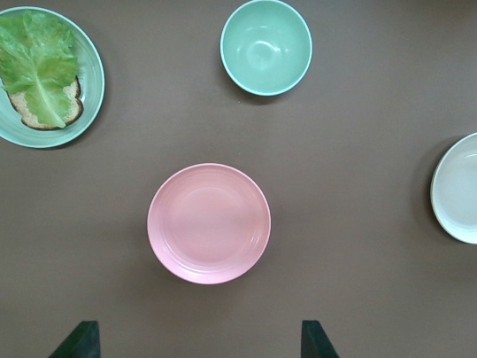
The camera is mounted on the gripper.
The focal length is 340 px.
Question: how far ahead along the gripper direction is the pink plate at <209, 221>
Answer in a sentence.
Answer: In the gripper's forward direction, the gap from the tips to the pink plate at <209, 221> measures 0.411 meters.

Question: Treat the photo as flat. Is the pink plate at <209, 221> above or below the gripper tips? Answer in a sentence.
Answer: In the photo, the pink plate at <209, 221> is above the gripper tips.

